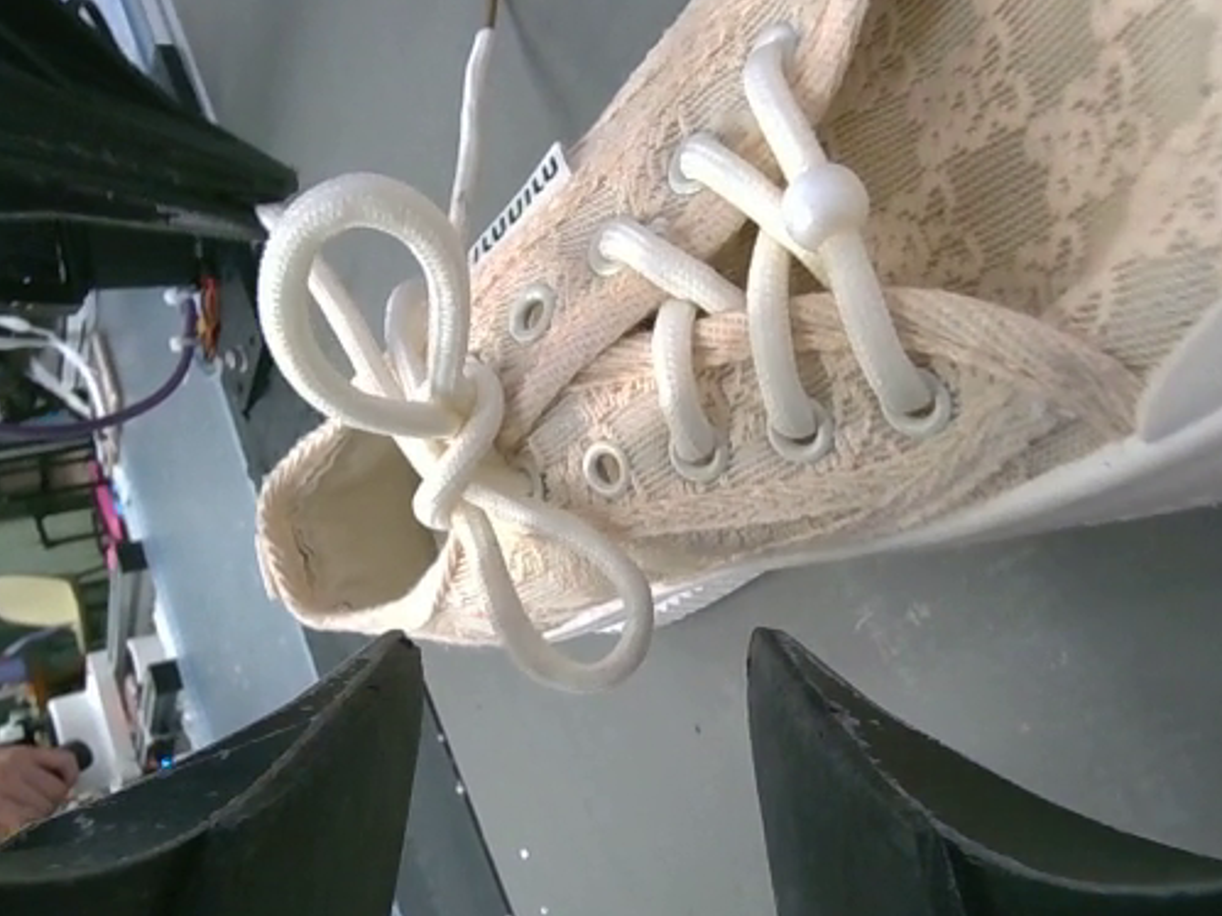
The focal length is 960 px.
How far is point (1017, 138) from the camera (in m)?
0.112
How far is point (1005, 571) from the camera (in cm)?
16.4
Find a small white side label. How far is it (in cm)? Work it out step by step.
Location: (549, 177)
Endpoints: (486, 256), (565, 156)
Span in pixels = √((565 - 486)² + (256 - 156)²) = 127 px
True span ≈ 2.0 cm
Depth = focal length × true span / span in pixels = 960 × 2.0 / 127 = 15.1 cm
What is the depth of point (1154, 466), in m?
0.100
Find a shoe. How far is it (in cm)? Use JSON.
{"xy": [963, 233], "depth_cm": 11.9}
